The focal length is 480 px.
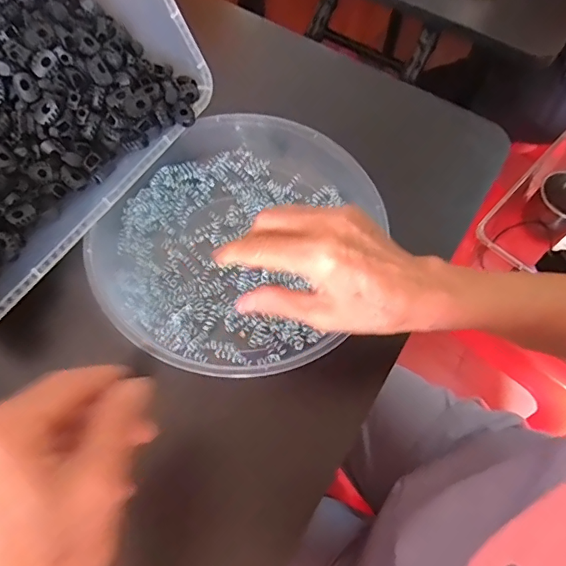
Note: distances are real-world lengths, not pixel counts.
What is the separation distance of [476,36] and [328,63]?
184 mm

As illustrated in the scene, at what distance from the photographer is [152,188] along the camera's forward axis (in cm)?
42.8

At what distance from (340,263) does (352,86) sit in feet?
1.140

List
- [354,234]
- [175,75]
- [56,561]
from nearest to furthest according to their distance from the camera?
1. [56,561]
2. [354,234]
3. [175,75]

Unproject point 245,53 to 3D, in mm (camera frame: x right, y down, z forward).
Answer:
(-44, -275, 579)

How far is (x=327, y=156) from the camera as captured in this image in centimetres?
43.5

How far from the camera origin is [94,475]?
190 millimetres

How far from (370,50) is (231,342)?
0.580 meters

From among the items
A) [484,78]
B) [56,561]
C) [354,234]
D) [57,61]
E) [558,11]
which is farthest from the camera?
[484,78]

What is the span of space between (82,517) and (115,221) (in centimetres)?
28.0

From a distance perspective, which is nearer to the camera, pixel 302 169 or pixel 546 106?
pixel 302 169

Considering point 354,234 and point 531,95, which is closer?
point 354,234

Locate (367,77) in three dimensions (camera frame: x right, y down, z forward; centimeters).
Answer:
(9.2, -22.5, 52.8)

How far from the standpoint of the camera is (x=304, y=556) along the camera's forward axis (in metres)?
0.485

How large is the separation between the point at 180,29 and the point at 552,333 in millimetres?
366

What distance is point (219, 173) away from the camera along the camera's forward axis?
44.2cm

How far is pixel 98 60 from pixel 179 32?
70 mm

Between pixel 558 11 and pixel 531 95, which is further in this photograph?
pixel 531 95

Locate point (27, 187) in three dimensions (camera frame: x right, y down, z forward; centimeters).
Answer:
(-20.6, -7.7, 38.8)

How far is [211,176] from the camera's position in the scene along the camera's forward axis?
1.445ft

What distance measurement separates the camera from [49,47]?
37.4 cm

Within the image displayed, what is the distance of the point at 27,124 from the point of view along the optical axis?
15.00 inches

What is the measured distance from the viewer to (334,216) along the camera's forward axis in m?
0.283
